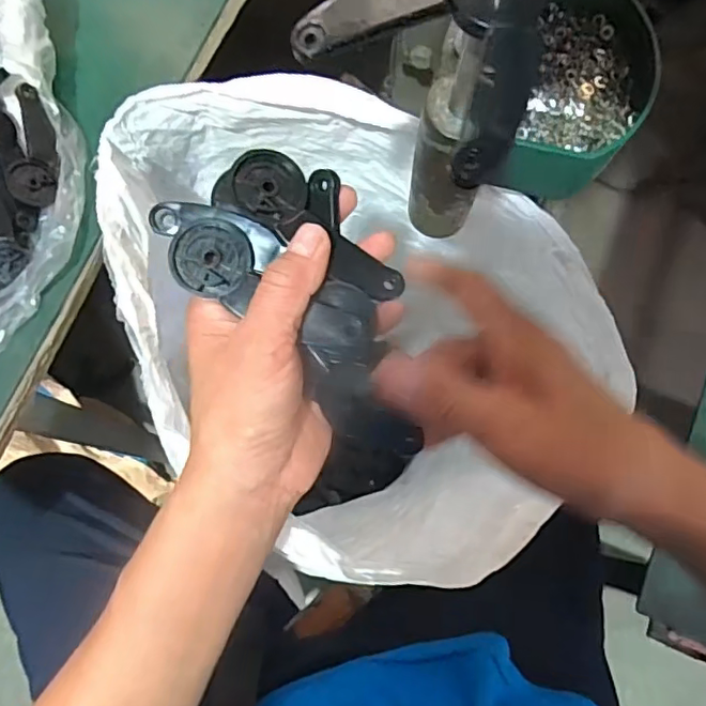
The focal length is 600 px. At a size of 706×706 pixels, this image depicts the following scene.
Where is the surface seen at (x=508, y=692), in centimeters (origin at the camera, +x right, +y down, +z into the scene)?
(9.8, 21.4, 38.1)

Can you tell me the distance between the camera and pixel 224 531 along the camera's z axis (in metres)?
0.253

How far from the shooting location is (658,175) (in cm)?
114.2

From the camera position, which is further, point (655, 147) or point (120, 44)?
point (655, 147)

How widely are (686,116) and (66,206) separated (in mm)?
1098

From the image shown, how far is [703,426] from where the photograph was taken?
42.4 cm

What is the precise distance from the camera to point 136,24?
455mm

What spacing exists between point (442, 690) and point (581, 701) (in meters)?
0.103

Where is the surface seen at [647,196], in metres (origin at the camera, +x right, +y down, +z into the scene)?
(0.564, -0.300, 1.158)

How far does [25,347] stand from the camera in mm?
418

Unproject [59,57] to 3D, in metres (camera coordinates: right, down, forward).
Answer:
(-0.213, -0.214, 0.438)

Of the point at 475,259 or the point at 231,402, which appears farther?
the point at 475,259

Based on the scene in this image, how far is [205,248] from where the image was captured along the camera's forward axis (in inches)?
10.40

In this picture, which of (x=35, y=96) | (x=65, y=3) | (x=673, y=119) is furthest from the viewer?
(x=673, y=119)

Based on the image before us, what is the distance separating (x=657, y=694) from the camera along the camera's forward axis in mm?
1169

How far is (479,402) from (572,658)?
35.8 centimetres

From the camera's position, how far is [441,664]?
15.53 inches

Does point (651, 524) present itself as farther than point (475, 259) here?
No

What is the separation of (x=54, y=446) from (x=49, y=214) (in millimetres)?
597

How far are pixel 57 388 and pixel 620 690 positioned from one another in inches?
46.61

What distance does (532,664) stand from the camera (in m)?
0.463

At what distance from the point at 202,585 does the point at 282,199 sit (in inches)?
6.66

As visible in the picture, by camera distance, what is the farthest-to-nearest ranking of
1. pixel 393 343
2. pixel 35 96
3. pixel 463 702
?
1. pixel 35 96
2. pixel 463 702
3. pixel 393 343
